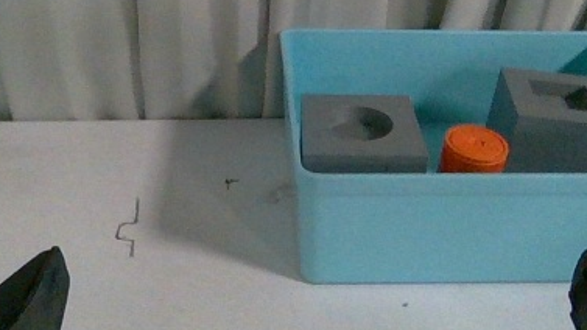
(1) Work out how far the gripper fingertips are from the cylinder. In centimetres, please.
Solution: About 39.5cm straight-line.
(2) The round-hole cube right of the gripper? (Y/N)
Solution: Y
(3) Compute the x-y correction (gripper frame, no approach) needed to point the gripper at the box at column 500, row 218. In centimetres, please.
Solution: You'd move 15.7cm right and 18.9cm down.
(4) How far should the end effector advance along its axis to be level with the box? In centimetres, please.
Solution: Close to 24.7cm.
